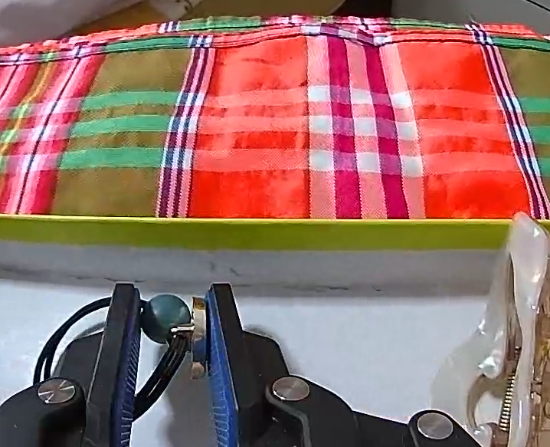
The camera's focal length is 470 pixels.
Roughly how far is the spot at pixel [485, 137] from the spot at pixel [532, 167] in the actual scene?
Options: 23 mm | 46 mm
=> 23 mm
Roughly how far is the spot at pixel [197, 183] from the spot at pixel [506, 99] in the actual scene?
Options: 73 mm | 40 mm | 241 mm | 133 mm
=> 133 mm
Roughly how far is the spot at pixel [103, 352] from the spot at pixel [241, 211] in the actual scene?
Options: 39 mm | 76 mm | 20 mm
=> 76 mm
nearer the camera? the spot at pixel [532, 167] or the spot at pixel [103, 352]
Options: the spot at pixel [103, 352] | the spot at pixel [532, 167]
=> the spot at pixel [103, 352]
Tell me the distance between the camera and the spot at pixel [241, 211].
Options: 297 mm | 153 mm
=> 153 mm
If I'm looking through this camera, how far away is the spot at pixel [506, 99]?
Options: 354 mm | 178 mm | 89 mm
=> 178 mm
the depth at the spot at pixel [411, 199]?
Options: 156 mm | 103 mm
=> 156 mm
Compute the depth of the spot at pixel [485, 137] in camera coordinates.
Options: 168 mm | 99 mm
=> 168 mm
